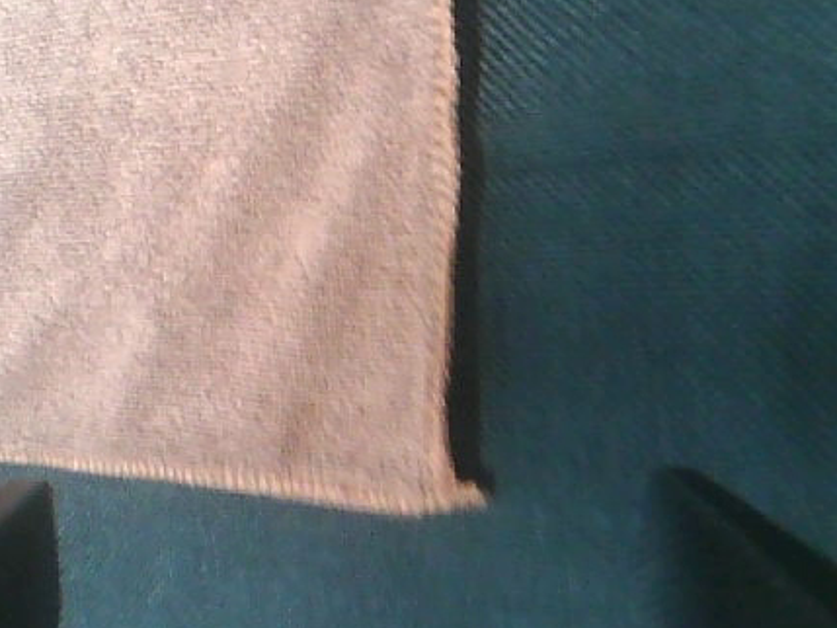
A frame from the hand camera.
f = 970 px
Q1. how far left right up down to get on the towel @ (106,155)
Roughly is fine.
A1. left by 5 centimetres / up by 2 centimetres

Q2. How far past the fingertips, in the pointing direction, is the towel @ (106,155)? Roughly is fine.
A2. 11 centimetres

